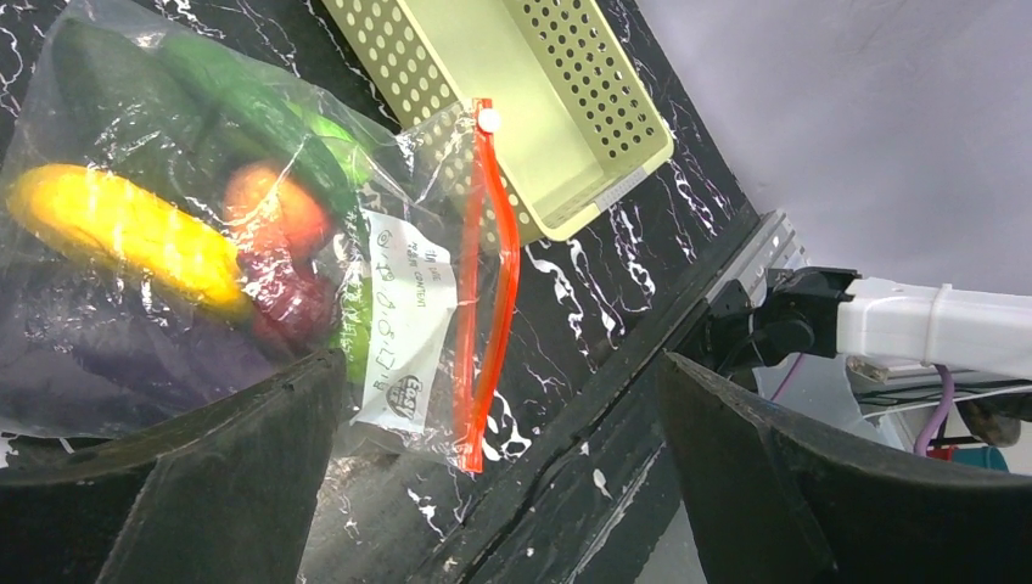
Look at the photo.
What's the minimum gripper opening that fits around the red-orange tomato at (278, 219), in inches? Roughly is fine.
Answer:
2 in
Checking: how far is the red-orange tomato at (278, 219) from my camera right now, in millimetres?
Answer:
285 mm
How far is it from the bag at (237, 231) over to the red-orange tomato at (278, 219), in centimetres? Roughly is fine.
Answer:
2 cm
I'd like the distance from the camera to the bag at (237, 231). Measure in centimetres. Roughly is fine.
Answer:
27 cm
